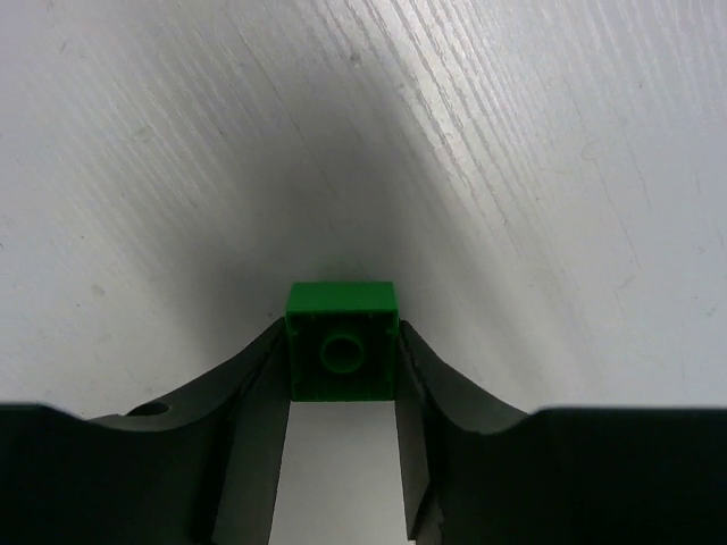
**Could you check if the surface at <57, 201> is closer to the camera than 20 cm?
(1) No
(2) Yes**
2

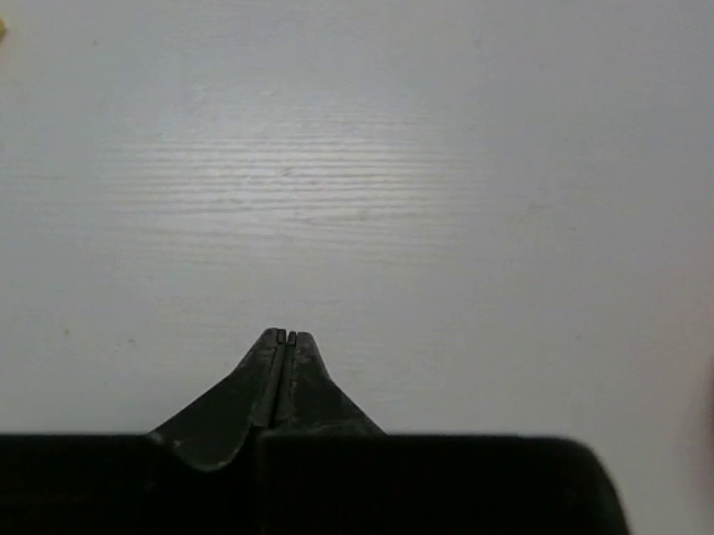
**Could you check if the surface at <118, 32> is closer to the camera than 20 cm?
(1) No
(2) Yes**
1

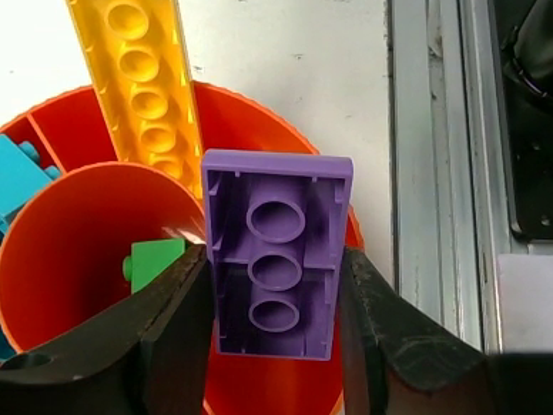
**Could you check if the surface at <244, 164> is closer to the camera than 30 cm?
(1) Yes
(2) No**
1

